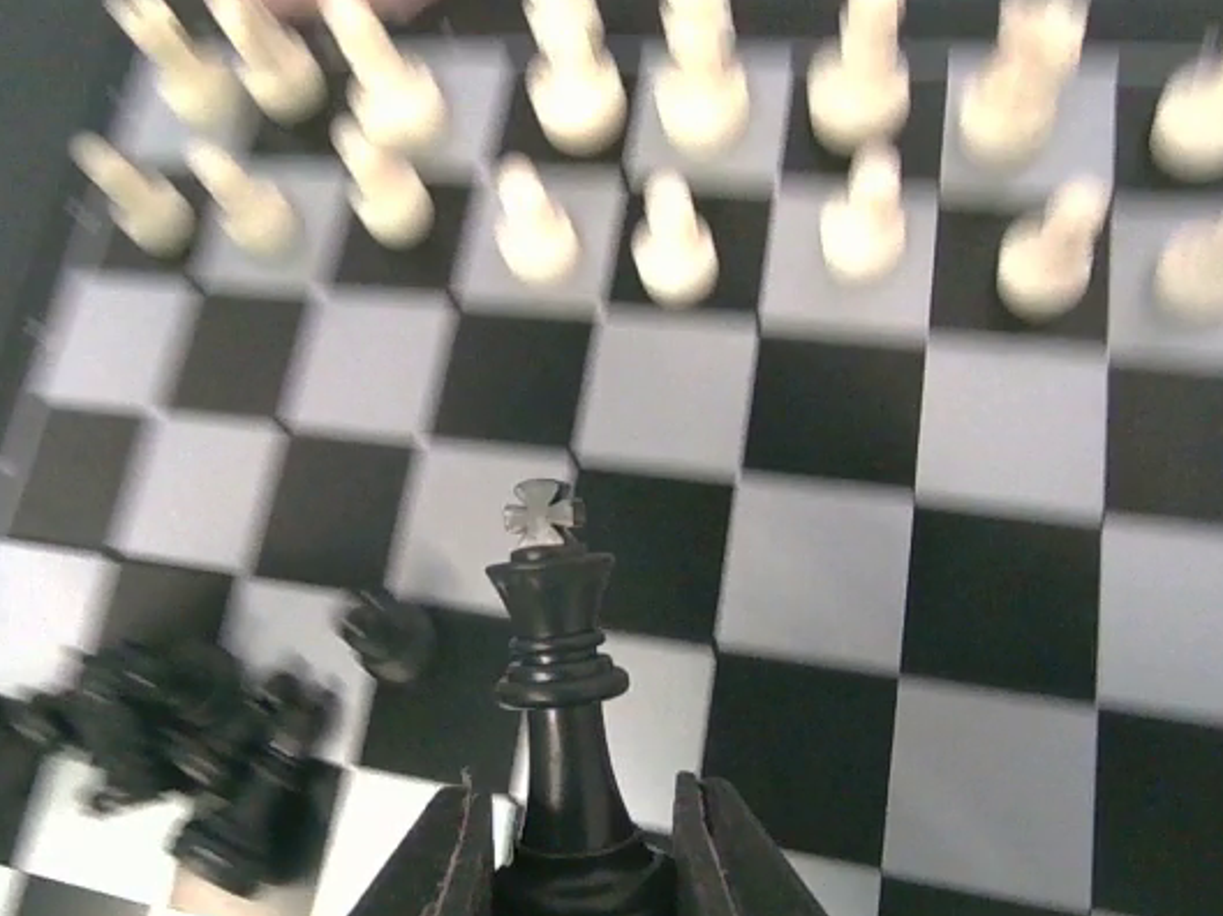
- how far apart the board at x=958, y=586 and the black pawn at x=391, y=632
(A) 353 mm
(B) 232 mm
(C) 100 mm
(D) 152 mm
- (C) 100 mm
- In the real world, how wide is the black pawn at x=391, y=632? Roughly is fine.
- 14 mm
